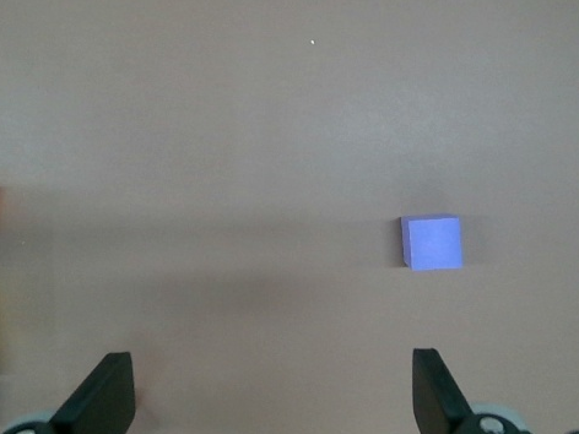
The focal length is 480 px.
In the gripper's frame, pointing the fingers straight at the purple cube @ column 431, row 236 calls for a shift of 16.2cm to the right and 4.5cm down.
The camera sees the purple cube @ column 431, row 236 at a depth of 55.6cm.
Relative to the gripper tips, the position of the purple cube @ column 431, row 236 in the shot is higher.
